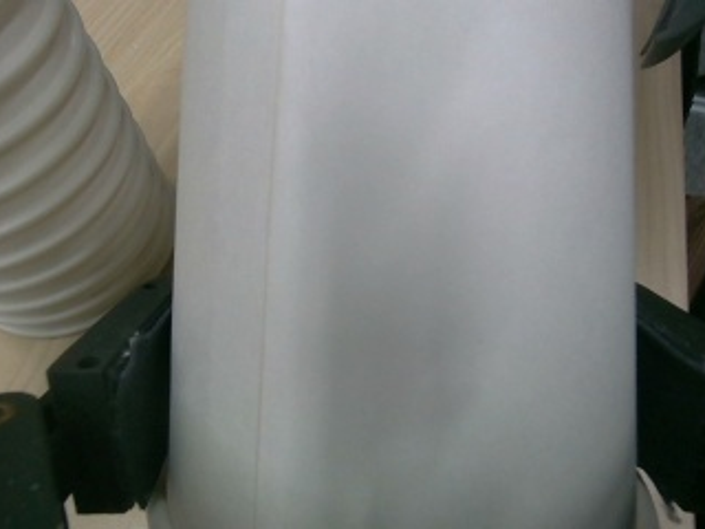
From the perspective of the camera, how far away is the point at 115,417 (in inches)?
2.41

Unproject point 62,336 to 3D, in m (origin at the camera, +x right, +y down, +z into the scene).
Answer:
(-0.107, 0.026, 0.172)

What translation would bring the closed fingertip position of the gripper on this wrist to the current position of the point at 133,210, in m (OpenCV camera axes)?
(-0.080, -0.026, 0.045)

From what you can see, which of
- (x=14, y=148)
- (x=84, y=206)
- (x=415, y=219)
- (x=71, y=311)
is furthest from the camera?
(x=71, y=311)

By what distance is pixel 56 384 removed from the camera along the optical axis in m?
0.060

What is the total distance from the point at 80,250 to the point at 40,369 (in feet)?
0.180

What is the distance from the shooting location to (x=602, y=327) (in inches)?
2.33

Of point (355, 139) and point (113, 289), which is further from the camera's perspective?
point (113, 289)

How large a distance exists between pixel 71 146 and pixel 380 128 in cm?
10.7

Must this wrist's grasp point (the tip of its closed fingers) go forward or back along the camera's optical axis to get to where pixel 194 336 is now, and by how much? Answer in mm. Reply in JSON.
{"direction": "back", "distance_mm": 49}

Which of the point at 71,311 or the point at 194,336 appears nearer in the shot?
the point at 194,336

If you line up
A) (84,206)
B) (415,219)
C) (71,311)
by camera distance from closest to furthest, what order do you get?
(415,219) < (84,206) < (71,311)

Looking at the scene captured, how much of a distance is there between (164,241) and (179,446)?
129 mm

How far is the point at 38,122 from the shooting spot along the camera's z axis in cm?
11.3

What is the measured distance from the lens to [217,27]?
6.2 cm

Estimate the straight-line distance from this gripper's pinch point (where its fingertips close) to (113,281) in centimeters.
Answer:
10.3

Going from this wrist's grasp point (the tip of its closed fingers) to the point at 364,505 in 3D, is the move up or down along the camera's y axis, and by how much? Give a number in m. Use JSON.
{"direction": "down", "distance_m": 0.020}

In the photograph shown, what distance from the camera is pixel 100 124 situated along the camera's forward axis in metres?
0.134

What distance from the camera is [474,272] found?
0.175 ft

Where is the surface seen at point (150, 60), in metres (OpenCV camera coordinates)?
(-0.106, -0.107, 0.246)

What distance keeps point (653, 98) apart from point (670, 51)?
0.568 ft

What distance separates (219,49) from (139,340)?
4.1 centimetres

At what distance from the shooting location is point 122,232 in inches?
6.17

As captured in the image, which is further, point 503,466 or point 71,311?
point 71,311

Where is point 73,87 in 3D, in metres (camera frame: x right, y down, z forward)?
(-0.072, -0.046, 0.121)

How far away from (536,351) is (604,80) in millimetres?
35

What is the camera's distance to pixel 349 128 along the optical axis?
5.4 cm
